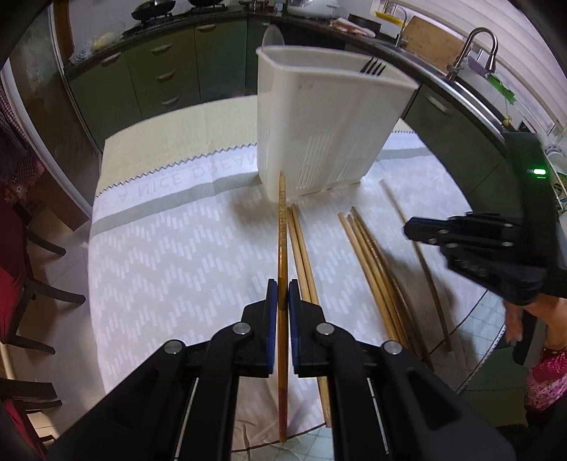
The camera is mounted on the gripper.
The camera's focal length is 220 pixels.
Q: For my depth test, please say which of the surface at (250, 181) and the white slotted utensil holder @ (319, 121) is the farther object.
A: The surface at (250, 181).
Q: Locate a dark wooden chopstick and estimate the distance from the camera (centimeters).
A: (282, 227), 16.0 cm
Q: At what distance from the camera does the surface at (391, 94) appear?
A: 14.4 cm.
Q: Tell me how far into the scene the surface at (460, 218) sits, measured from the camera.
A: 16.5 cm.
Q: Could you estimate how far the white patterned cloth @ (177, 255) is from the camera?
A: 21.1 cm.
